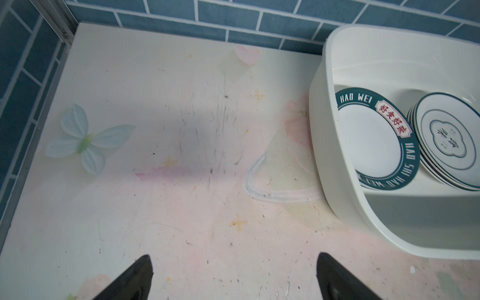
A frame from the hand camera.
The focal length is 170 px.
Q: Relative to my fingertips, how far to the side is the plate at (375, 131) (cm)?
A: right: 25.6
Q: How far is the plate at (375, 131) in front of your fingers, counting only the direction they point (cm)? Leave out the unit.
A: 23.3
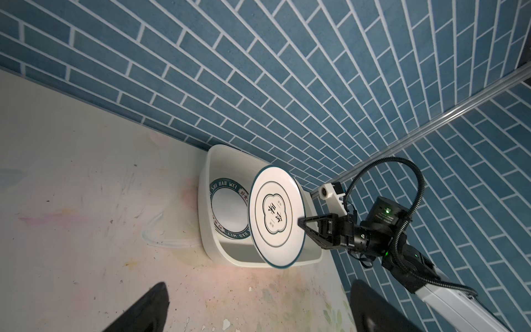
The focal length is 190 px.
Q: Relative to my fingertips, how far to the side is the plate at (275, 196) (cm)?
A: right: 3.1
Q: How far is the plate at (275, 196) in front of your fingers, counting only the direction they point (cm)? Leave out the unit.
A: 25.8
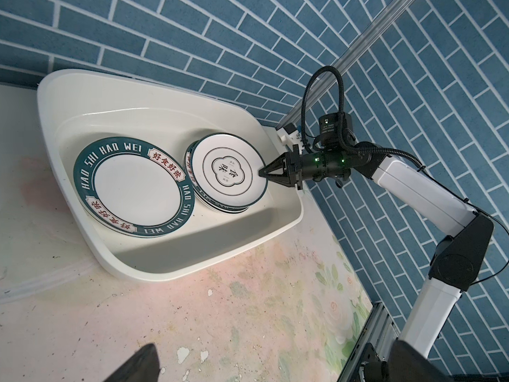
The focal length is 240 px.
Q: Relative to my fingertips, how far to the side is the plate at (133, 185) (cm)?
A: left: 23.5
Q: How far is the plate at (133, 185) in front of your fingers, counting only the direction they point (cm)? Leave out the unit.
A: 30.6
